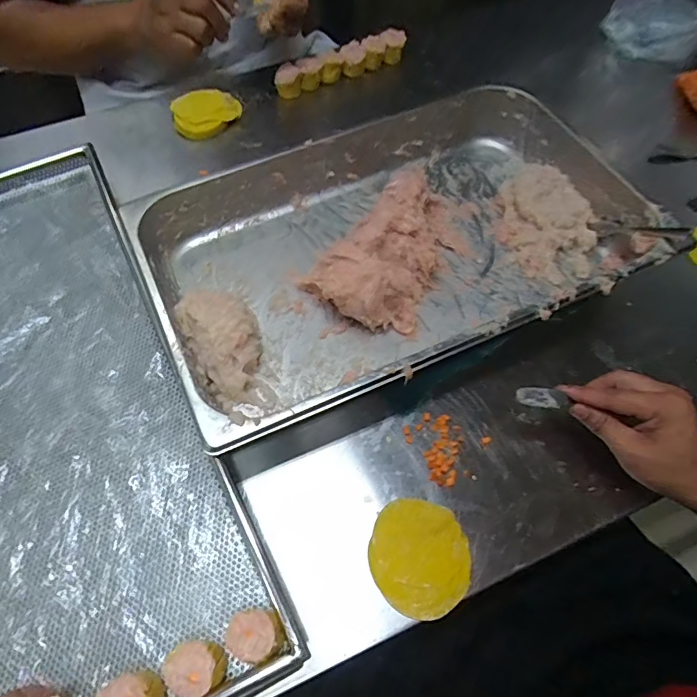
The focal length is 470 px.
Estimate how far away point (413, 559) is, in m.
0.406
